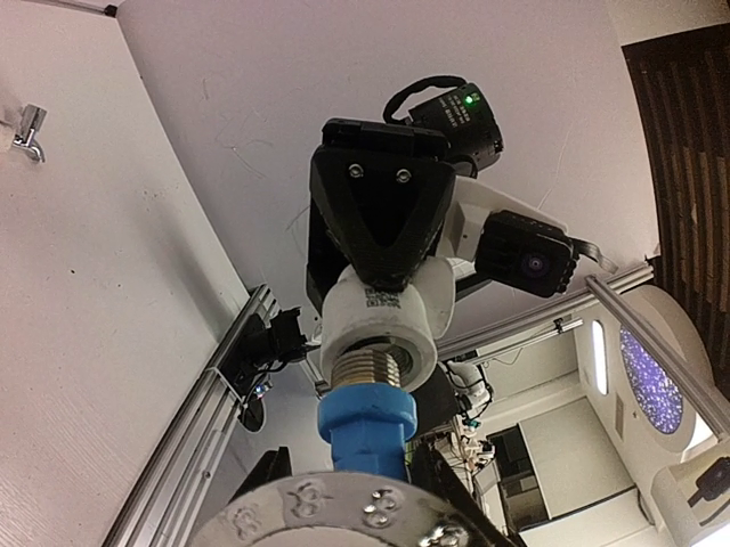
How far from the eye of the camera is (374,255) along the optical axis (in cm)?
13.0

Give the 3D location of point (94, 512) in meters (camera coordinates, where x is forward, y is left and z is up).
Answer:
(0.296, 0.284, -0.267)

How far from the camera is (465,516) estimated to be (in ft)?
0.199

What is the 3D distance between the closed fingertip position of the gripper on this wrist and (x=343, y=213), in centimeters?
8.8

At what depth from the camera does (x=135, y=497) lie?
0.359 m

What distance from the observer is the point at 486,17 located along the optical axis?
23.98 inches

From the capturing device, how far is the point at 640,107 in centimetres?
187.9

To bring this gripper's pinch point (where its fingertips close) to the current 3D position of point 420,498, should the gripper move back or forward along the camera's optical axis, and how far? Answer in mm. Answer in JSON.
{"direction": "back", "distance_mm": 27}

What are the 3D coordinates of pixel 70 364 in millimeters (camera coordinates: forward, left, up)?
(355, 329, -112)

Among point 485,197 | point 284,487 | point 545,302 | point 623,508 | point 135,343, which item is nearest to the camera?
point 284,487

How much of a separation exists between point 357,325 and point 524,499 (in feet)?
18.076

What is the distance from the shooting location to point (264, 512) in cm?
6.4

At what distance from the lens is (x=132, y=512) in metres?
0.336

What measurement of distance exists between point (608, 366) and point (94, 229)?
495.8 centimetres

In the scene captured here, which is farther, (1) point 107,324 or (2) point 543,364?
(2) point 543,364

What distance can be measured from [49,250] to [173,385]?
26.3 centimetres

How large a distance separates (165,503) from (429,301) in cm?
46.4

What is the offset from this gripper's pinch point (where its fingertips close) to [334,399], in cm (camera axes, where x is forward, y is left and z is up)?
(0.6, 0.6, 1.6)

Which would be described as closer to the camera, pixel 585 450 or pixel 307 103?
pixel 307 103

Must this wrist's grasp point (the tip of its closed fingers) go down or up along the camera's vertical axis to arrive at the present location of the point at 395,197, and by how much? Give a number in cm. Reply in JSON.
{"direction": "up", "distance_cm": 8.2}

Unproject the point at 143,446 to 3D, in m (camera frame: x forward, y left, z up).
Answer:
(0.410, 0.272, -0.230)

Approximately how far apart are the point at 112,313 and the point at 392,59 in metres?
0.639

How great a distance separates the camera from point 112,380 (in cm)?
40.9

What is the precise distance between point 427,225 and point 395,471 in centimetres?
9.0

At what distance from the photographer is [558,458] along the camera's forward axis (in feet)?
14.240

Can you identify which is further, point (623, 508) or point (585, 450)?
point (585, 450)

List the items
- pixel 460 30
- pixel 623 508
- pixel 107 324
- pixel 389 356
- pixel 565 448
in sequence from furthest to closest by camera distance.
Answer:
pixel 565 448, pixel 623 508, pixel 460 30, pixel 107 324, pixel 389 356
